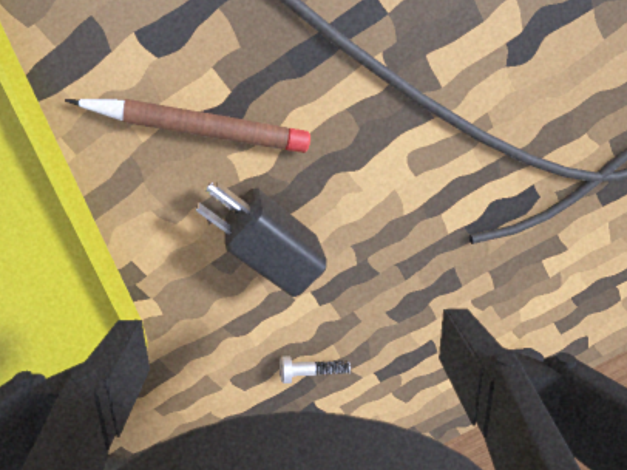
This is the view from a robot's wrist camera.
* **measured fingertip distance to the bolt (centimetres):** 12.1
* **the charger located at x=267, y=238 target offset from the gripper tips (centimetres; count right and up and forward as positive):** (-1.0, +1.6, +5.3)
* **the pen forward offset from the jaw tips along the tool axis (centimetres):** 6.8
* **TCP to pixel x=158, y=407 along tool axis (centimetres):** 9.5
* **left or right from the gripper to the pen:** left
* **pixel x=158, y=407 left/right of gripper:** left
